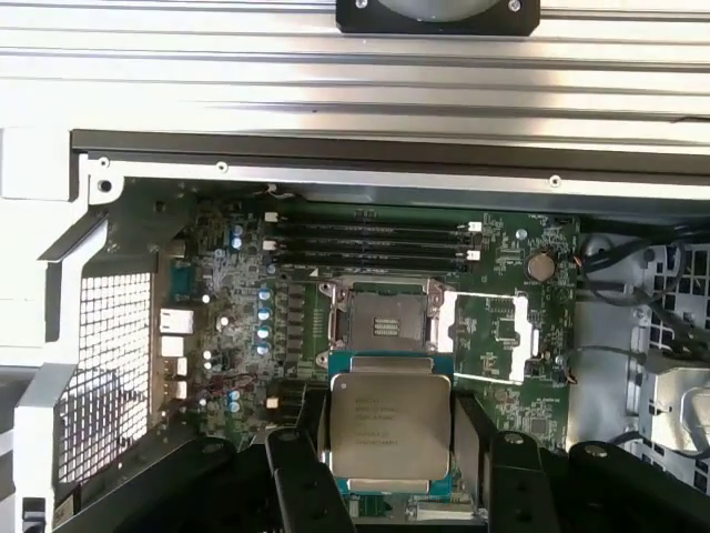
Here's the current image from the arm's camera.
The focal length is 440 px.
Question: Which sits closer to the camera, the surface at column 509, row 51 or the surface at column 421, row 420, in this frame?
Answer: The surface at column 421, row 420.

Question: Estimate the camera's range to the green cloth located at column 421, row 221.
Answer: I don't see any green cloth in this image.

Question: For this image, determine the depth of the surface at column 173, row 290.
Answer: 0.319 m.

